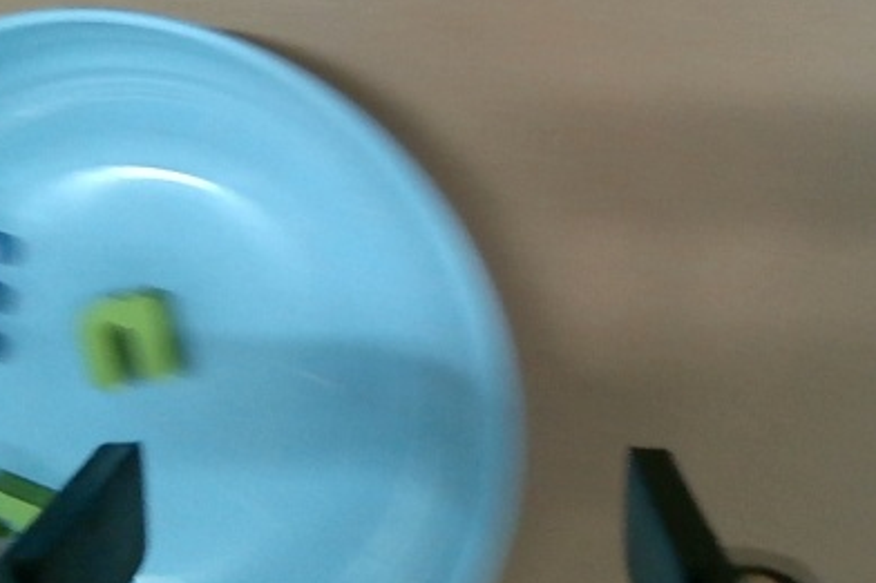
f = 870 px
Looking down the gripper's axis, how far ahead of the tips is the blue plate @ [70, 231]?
Estimated 0.07 m.

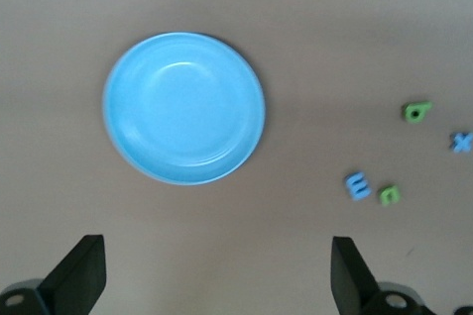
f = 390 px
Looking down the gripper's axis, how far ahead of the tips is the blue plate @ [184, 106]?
Estimated 0.34 m.

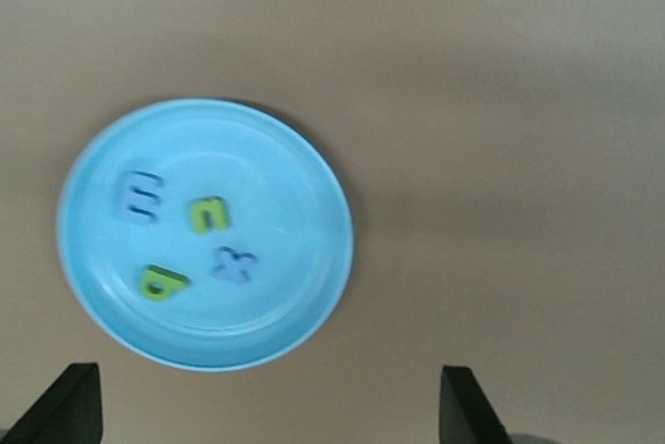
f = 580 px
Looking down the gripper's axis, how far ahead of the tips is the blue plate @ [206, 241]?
Estimated 0.25 m.

